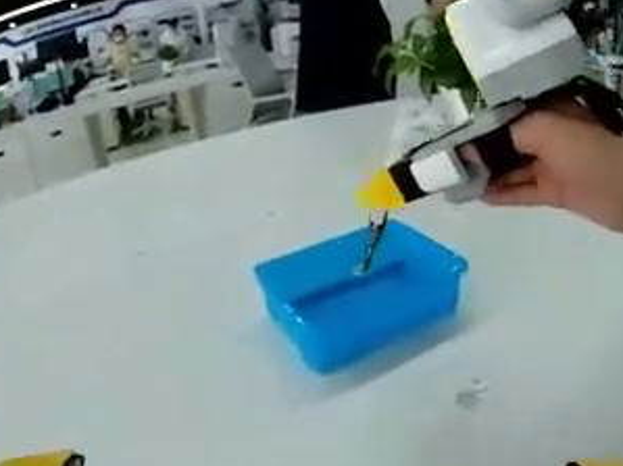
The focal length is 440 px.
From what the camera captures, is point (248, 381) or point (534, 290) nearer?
point (248, 381)

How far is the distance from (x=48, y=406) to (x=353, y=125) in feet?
2.986

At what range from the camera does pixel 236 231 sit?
61.2 cm

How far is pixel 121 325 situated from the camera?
0.443 meters

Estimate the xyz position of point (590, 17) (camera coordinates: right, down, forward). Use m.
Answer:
(0.154, -0.123, 0.189)

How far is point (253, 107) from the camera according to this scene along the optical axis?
242.1cm

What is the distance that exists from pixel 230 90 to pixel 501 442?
8.596ft

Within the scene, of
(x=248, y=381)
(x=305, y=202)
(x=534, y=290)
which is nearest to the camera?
(x=248, y=381)

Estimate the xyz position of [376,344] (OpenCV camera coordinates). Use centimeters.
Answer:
(5.5, 9.6, 36.8)

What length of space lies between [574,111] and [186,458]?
1.135 feet

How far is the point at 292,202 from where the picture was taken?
2.221 feet

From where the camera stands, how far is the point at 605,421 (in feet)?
0.845

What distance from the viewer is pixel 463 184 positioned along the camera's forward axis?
246mm

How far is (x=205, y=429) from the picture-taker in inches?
12.27

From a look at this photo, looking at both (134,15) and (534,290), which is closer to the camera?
(534,290)

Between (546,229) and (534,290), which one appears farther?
(546,229)

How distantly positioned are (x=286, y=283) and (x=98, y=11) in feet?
17.641

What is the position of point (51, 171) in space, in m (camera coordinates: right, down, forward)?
(-1.523, -0.369, 2.239)

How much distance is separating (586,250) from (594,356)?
7.68 inches

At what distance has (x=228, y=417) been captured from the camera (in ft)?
1.055

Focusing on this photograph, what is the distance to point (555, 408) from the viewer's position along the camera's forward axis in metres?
0.282

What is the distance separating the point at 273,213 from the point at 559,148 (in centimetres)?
48.5

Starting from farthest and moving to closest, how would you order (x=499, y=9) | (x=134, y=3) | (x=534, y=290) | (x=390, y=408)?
(x=134, y=3) → (x=534, y=290) → (x=390, y=408) → (x=499, y=9)
